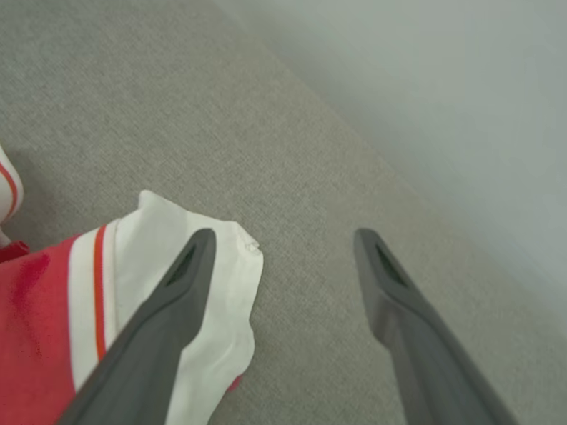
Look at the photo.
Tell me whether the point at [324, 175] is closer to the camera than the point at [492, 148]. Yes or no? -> Yes.
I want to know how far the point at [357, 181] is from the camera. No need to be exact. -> Around 12 inches.
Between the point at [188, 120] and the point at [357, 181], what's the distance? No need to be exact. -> That's roughly 6 inches.
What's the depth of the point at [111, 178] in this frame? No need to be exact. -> I'd say 9 inches.
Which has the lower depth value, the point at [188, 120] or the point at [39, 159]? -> the point at [39, 159]
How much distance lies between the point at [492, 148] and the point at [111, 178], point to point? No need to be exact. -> Just about 15 inches.
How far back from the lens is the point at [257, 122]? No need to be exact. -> Somewhere near 11 inches.
